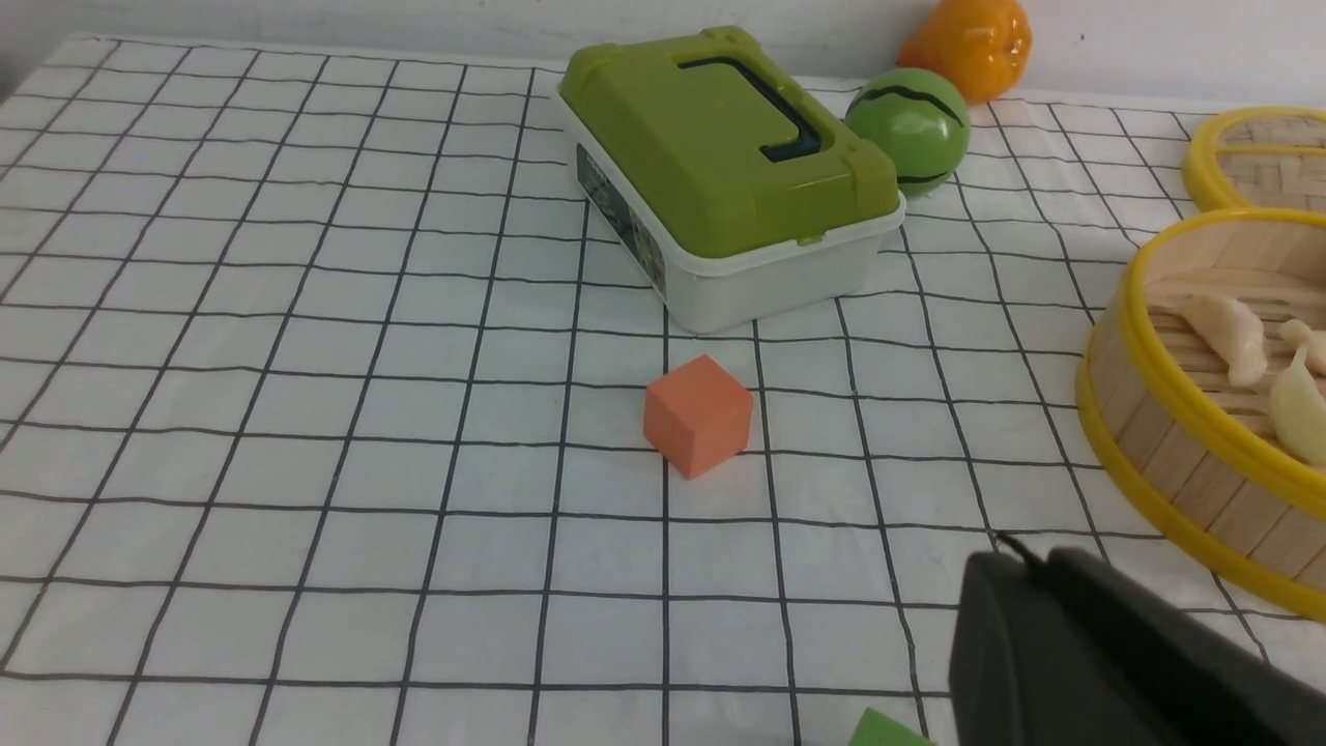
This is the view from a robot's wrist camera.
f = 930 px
Q1. Does the orange cube measure less than 4 cm from side to side?
A1. No

Q2. What's the z-distance of the green box from the camera?
A2. 44.7 cm

